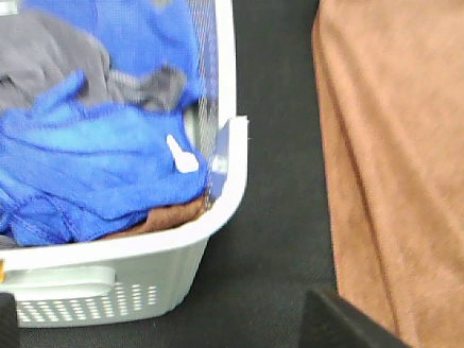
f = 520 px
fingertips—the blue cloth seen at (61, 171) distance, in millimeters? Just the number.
279
